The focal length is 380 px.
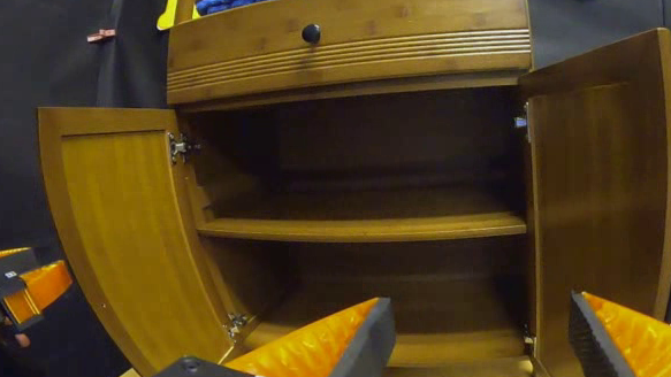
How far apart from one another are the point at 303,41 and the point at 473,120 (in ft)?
1.606

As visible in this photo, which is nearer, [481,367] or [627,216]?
[627,216]

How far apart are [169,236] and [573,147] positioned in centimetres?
56.9

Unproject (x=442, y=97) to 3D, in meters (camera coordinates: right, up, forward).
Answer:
(0.238, 0.236, 0.787)

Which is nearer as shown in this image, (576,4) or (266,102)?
(266,102)

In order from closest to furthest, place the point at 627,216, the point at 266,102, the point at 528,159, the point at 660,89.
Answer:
1. the point at 660,89
2. the point at 627,216
3. the point at 528,159
4. the point at 266,102

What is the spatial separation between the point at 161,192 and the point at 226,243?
193 millimetres

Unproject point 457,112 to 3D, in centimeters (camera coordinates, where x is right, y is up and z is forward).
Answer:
(27.4, 19.7, 78.7)

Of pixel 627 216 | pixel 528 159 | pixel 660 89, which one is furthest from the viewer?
pixel 528 159

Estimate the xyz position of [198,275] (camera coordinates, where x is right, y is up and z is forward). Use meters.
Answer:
(-0.245, -0.169, 0.593)

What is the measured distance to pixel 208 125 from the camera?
26.19 inches

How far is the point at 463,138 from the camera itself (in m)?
0.797

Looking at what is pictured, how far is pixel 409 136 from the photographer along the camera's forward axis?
82.8cm

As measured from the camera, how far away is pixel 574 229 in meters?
0.295

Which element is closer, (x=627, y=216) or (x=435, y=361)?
(x=627, y=216)

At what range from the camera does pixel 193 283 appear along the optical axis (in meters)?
0.582

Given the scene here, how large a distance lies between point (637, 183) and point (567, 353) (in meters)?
0.291

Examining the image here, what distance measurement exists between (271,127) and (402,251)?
466 millimetres

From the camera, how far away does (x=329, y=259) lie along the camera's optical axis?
36.97 inches

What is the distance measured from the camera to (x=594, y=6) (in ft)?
2.502

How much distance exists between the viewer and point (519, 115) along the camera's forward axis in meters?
0.414

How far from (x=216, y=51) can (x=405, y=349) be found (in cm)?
62.7

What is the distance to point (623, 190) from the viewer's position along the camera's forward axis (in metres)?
0.196
